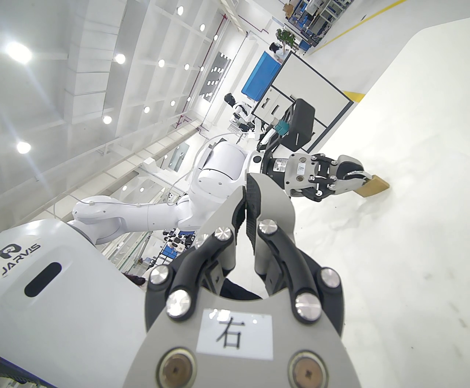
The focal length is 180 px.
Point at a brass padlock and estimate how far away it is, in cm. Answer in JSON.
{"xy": [373, 185], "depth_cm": 26.2}
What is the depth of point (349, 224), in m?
0.290
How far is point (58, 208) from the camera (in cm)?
323.9
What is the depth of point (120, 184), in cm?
434.3
